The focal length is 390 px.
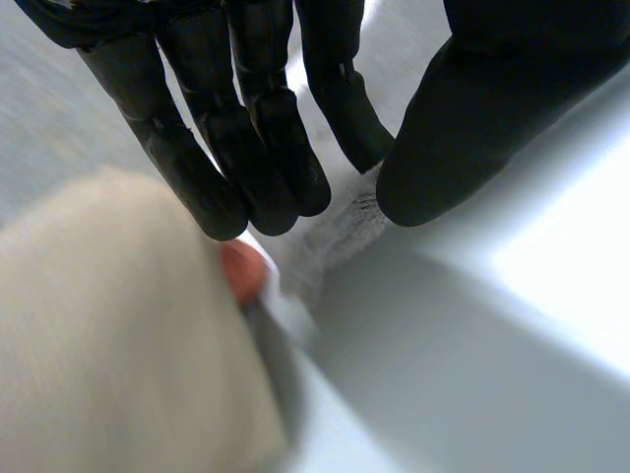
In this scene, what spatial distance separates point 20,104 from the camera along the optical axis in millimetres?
471

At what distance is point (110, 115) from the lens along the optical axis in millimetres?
514

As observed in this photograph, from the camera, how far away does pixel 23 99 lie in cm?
47.1

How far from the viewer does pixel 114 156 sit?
0.53m

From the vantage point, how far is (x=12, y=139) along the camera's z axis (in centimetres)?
47.8

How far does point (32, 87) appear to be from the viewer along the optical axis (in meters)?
0.47

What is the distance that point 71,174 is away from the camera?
0.52 meters

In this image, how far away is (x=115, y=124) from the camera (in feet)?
1.69
